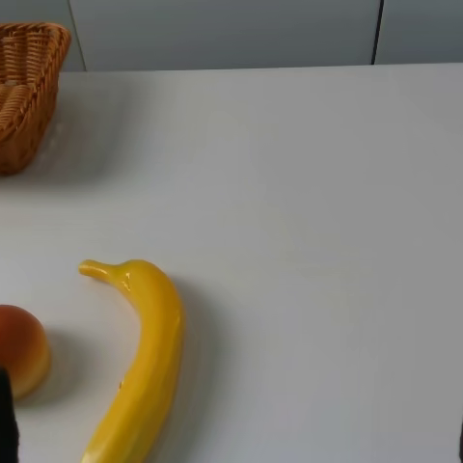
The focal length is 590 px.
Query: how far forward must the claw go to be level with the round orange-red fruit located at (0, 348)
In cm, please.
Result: 22.9 cm
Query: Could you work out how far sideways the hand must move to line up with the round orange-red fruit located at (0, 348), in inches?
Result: left: 5.4 in
